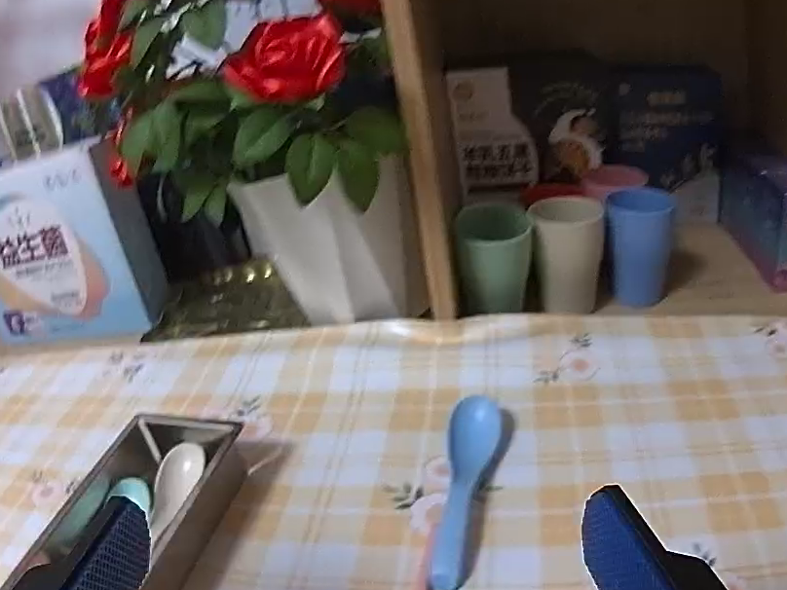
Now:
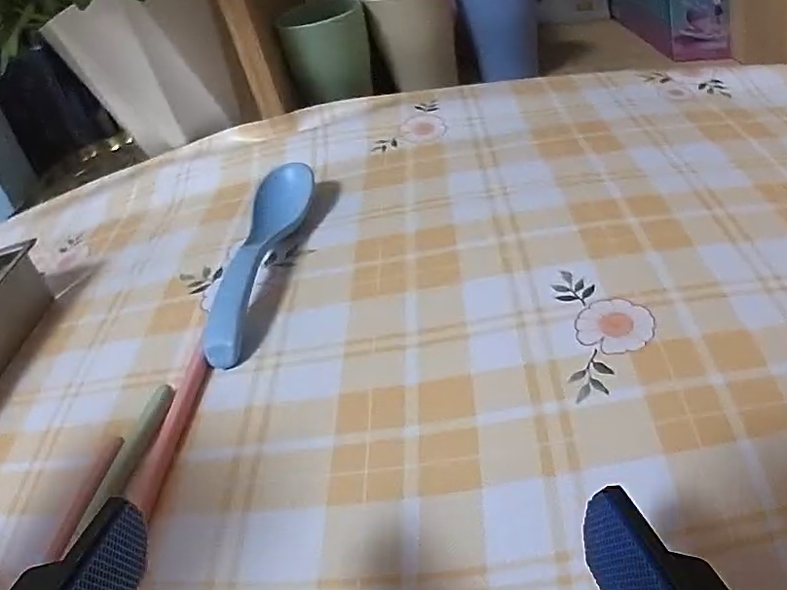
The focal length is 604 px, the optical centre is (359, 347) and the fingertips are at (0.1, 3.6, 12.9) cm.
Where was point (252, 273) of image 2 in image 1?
[466, 512]
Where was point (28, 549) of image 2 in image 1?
out of view
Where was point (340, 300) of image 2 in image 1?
[532, 544]
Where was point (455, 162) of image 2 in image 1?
[608, 411]
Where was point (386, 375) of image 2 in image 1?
out of view
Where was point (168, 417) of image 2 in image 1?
out of view
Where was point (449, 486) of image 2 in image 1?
out of view
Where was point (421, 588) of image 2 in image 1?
out of view
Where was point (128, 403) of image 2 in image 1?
out of view
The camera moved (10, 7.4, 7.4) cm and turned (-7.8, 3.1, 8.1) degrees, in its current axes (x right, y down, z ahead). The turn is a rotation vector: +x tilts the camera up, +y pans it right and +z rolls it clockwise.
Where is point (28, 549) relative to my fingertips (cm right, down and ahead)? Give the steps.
In image 1: out of view, so can't triangulate
Depth ≈ 19.8 cm
Right of the camera ≈ -12.7 cm
Down from the camera ≈ 7.8 cm
Offset = (right, down, depth) - fingertips = (-12.7, 7.8, 19.8) - (0.1, 3.6, 12.9) = (-12.8, 4.2, 6.9) cm
Between the fingers? no
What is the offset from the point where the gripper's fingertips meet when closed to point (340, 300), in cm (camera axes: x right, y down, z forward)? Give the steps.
In image 1: (532, 544)
Lens distortion: too large to triangulate
Depth ≈ 26.3 cm
Right of the camera = (x - centre x) * depth / focal length = (340 - 359) * 26.3 / 604 = -0.8 cm
Down from the camera = (y - centre y) * depth / focal length = (300 - 347) * 26.3 / 604 = -2.0 cm
Offset = (right, down, depth) - fingertips = (-0.8, -2.0, 26.3) - (0.1, 3.6, 12.9) = (-0.9, -5.6, 13.4) cm
Between the fingers? no
